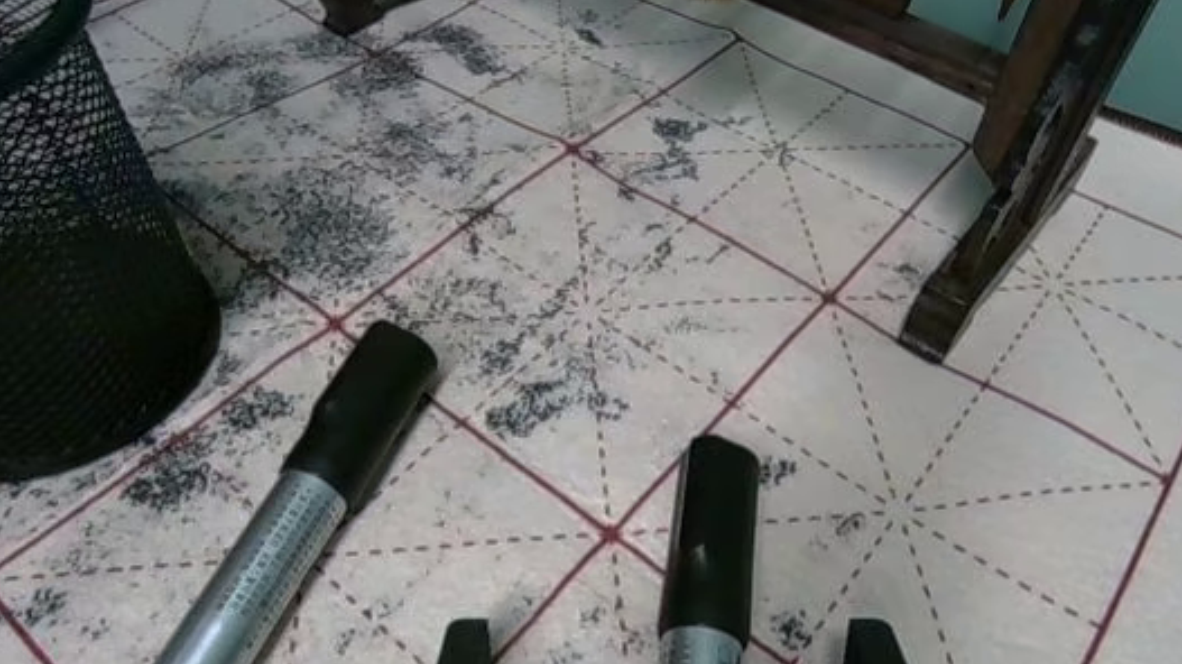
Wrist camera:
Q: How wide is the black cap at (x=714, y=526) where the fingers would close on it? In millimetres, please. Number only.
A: 18
